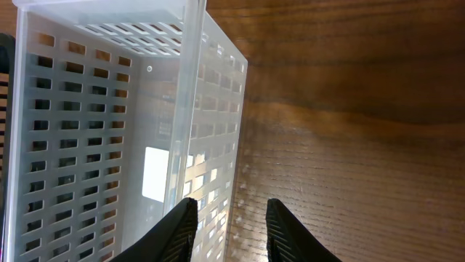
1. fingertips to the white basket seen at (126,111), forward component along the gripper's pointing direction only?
5.1in
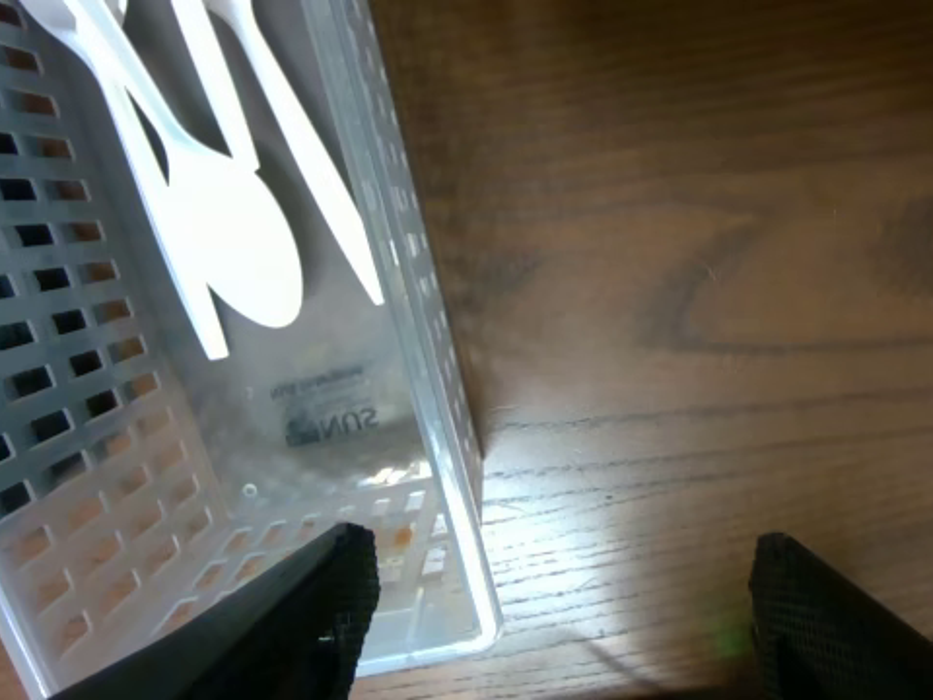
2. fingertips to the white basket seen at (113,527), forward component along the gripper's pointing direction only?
3.3in
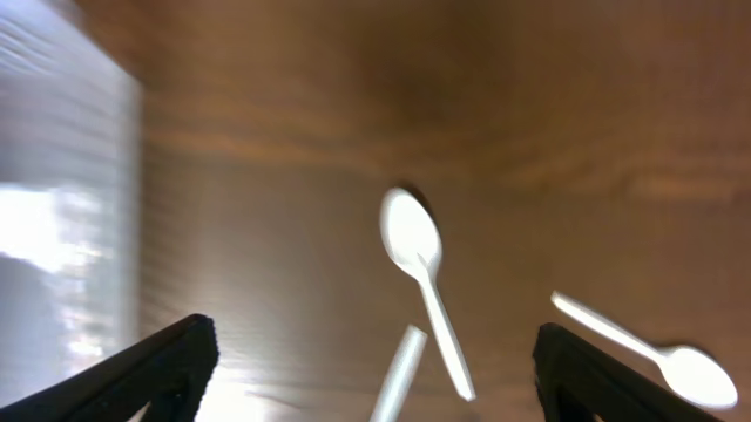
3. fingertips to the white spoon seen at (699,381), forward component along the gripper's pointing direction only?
6.2in
